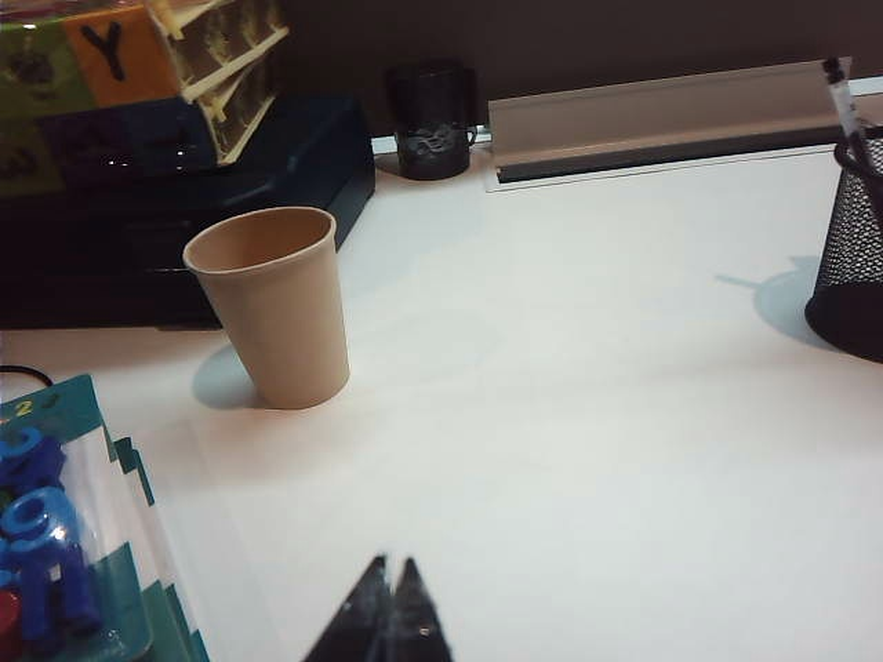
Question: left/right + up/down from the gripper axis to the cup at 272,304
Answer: Left by 8.1 cm, down by 5.6 cm.

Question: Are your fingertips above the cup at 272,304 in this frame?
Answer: No.

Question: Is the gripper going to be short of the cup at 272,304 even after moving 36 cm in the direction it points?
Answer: No.

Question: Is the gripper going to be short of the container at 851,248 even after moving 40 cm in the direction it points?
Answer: No.

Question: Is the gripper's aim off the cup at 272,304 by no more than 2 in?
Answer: No.

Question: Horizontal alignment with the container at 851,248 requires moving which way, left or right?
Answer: Right.

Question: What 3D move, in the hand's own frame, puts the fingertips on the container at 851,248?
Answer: Right by 21.0 cm, down by 3.9 cm, forward by 23.8 cm.

